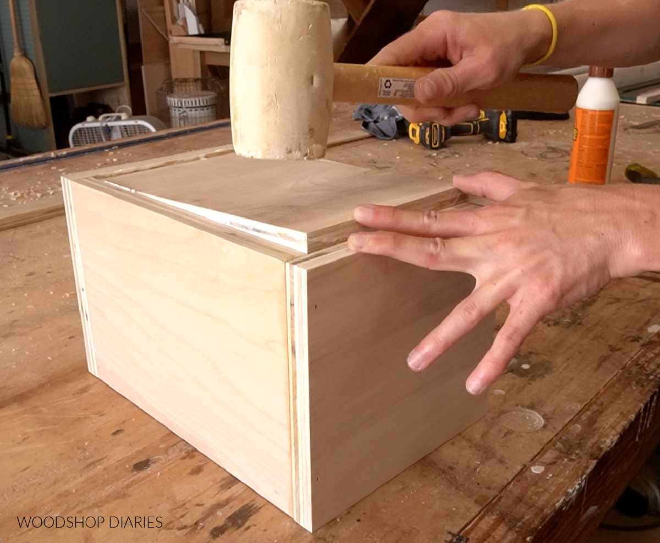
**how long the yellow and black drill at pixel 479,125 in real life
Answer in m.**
The overall length of the yellow and black drill at pixel 479,125 works out to 0.20 metres.

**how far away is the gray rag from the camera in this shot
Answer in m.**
The camera's distance to the gray rag comes out to 1.90 metres.

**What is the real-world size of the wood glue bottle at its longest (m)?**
Based on the photo, the length of the wood glue bottle is estimated at 0.17 metres.

